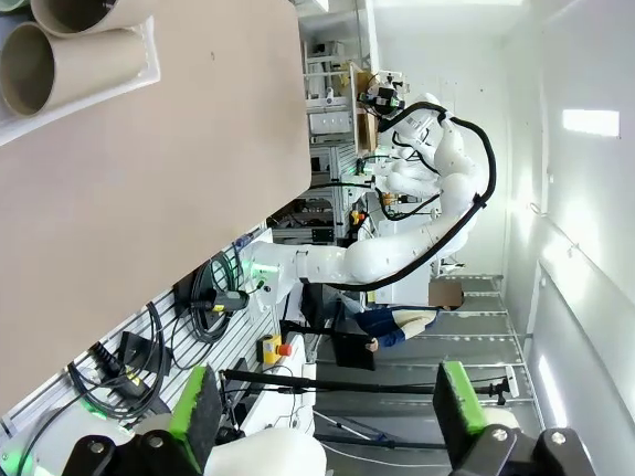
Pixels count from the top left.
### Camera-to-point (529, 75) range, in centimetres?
I'd say 331 centimeters.

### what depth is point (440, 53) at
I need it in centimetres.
Maybe 372 centimeters.

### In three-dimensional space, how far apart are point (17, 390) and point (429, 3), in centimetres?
Just about 400 centimeters.

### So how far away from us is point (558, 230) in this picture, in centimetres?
306 centimeters.

